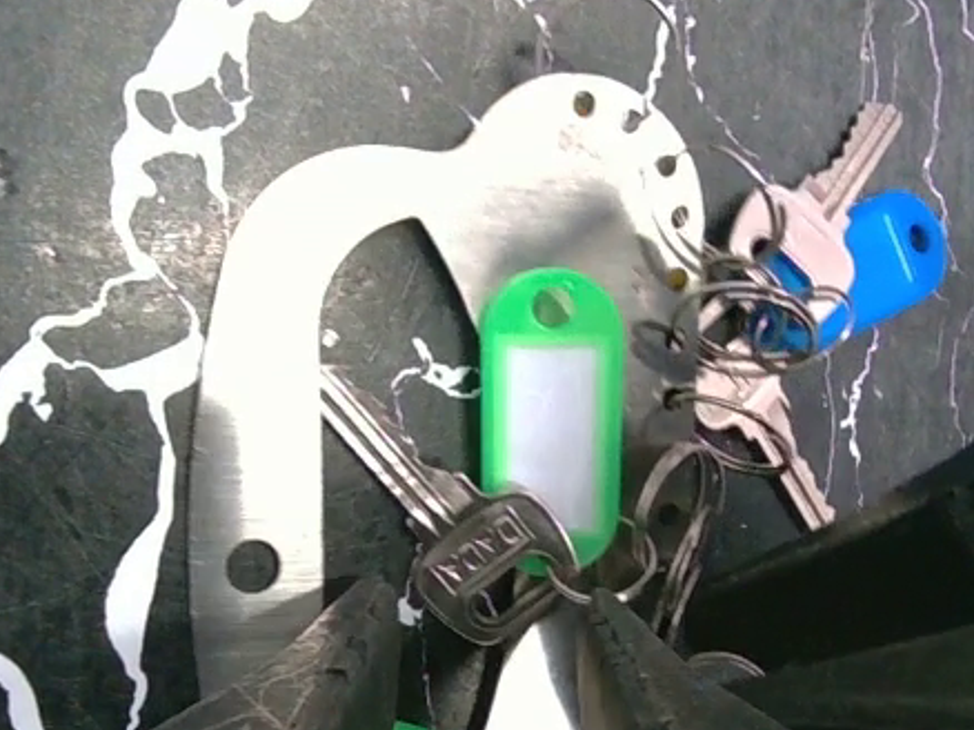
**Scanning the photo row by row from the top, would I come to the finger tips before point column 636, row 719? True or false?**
True.

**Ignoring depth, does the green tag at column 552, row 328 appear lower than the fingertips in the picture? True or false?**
False.

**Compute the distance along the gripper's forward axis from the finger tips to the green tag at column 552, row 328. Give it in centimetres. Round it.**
Around 3 centimetres to go.

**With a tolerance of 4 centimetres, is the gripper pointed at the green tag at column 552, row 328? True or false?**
True

